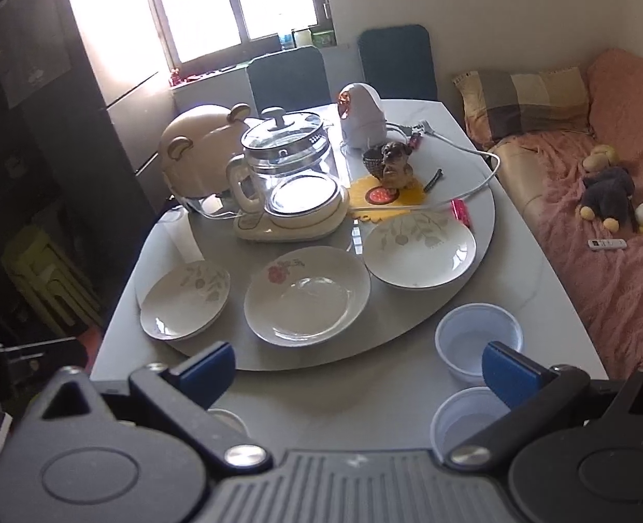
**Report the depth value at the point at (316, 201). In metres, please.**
Looks like 0.71 m.

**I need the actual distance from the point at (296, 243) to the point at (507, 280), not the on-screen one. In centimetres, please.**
Approximately 39 cm.

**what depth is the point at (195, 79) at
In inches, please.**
72 in from the camera.

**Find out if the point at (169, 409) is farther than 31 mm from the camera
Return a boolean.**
True

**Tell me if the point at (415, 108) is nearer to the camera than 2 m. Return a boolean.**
True

